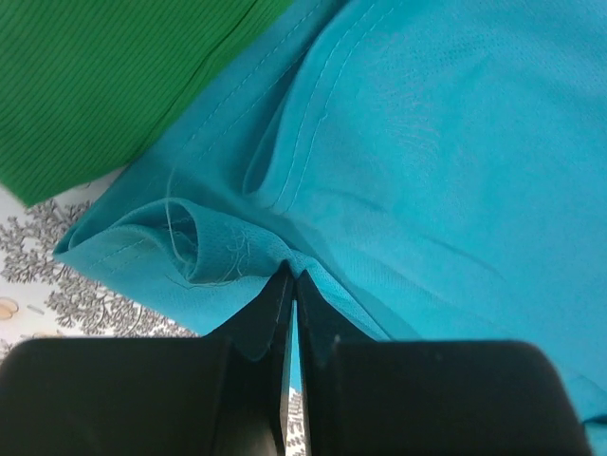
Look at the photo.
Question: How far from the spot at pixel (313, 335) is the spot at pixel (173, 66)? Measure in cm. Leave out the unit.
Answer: 8.8

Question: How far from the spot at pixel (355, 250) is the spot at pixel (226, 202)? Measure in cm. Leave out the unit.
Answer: 6.1

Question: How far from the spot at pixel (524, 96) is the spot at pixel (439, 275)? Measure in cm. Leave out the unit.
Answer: 8.7

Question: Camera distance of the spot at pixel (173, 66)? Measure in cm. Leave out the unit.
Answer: 11.1

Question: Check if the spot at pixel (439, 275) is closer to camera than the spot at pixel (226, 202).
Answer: no

